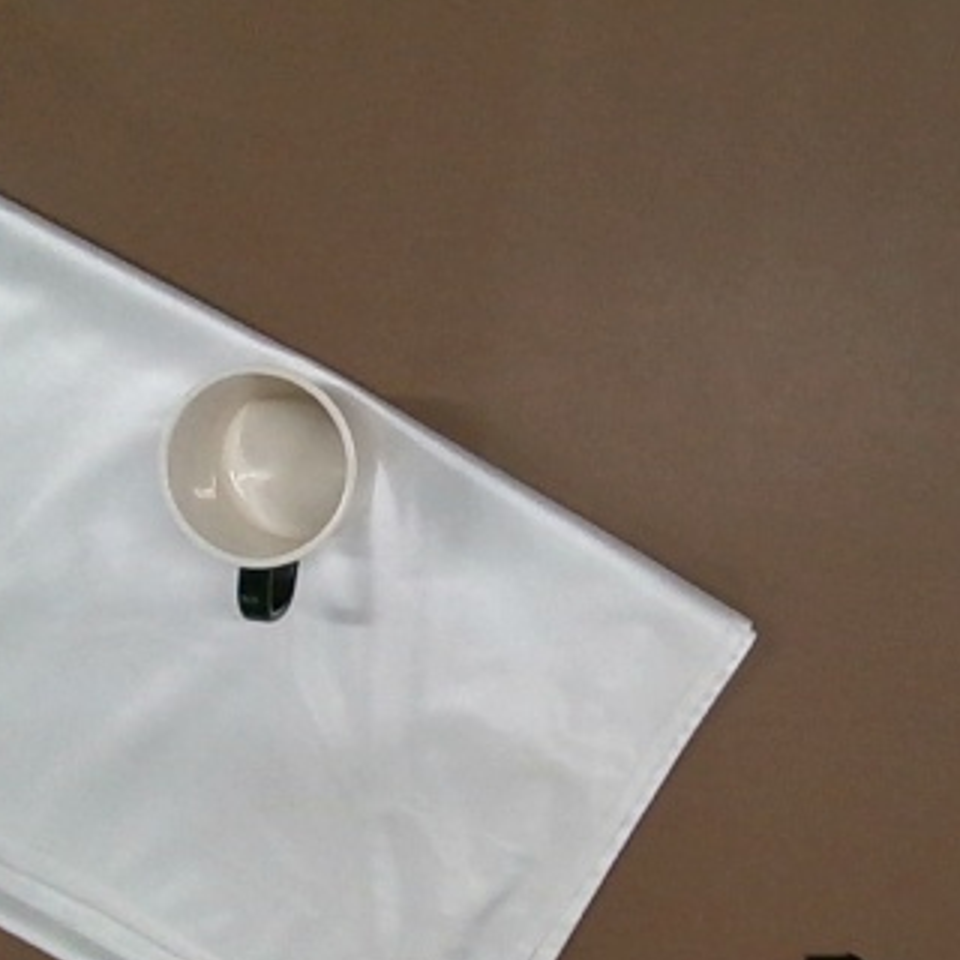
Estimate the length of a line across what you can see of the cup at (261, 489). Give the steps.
True size ≈ 9.9 cm
Edges: (168, 433), (332, 532)
Size in pixels = √((332 − 168)² + (532 − 433)²) = 192 px
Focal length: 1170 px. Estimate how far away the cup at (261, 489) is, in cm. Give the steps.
Distance = focal length × true size ÷ size in pixels = 1170 × 9.9 ÷ 192 = 60.3 cm
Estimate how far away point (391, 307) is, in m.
0.620
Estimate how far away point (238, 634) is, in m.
0.634
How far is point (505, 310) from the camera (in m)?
0.619
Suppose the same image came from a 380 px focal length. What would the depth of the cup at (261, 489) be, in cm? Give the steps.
Distance = focal length × true size ÷ size in pixels = 380 × 9.9 ÷ 192 = 19.6 cm
